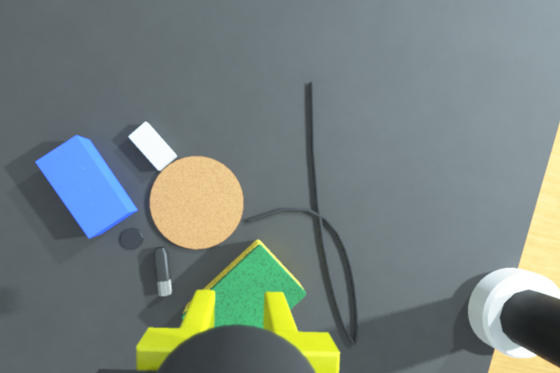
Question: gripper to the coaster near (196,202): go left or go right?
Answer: Left.

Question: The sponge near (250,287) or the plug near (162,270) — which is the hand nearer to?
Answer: The sponge.

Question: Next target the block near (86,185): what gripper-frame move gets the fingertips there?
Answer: 14.2 cm left; 7.3 cm up; 9.3 cm forward.

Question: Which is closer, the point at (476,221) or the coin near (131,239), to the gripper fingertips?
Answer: The coin near (131,239).

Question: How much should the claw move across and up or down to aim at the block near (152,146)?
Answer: 8.5 cm left; 11.1 cm up.

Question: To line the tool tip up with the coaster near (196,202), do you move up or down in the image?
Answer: Up.

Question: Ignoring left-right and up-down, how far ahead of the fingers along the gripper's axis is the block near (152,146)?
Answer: About 10.7 cm.

